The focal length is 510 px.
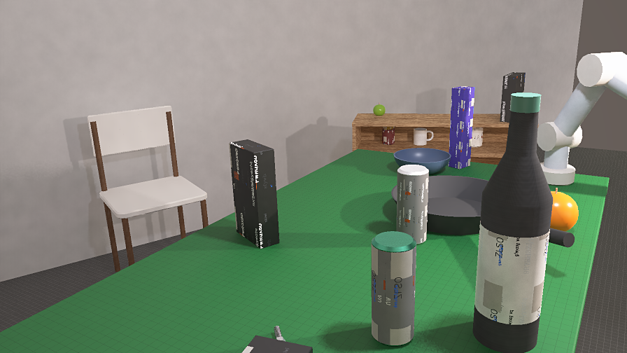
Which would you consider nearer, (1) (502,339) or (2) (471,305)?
(1) (502,339)

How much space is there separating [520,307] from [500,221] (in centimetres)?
10.7

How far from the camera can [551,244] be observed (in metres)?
0.880

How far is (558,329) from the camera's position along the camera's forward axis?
65.0 centimetres

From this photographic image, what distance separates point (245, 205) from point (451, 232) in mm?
376

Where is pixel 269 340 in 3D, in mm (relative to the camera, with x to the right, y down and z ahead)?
(-52, 193, 604)

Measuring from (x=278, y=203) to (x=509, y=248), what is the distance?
624mm

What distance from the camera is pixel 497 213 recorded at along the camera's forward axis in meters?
0.567

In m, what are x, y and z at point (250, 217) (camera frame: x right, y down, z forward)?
(-0.113, 0.073, 0.913)

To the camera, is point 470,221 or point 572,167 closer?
point 470,221

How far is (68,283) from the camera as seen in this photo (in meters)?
2.660

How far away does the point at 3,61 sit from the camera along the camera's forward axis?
2481 mm

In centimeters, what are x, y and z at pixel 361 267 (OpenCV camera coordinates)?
(7.7, 14.7, 82.4)

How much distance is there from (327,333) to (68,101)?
2.477m

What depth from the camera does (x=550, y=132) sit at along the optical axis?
45.00 inches

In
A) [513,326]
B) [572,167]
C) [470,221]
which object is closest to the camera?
[513,326]

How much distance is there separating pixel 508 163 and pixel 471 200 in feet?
1.762

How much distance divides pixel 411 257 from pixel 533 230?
13.6 centimetres

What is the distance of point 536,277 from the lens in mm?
580

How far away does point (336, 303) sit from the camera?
726 millimetres

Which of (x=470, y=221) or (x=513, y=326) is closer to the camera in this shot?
(x=513, y=326)

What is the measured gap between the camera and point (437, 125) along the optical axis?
8.185 ft

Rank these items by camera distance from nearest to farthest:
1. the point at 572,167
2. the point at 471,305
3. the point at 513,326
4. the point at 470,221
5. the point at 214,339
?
the point at 513,326 → the point at 214,339 → the point at 471,305 → the point at 470,221 → the point at 572,167
